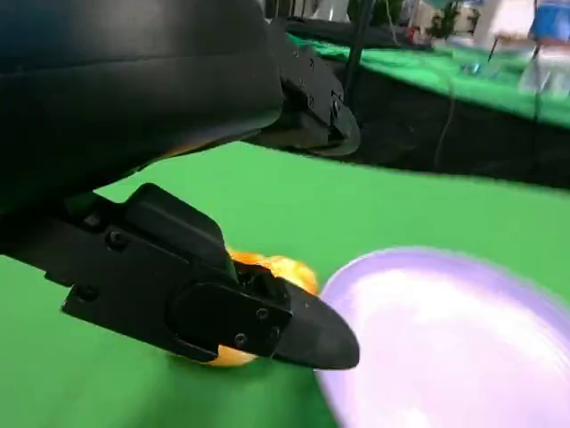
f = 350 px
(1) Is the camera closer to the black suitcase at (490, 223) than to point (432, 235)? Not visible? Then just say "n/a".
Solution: n/a
(2) Give the depth of the plate at (445, 331) relative to the camera. Round it. Not visible? Then just say "n/a".
Solution: 25 cm
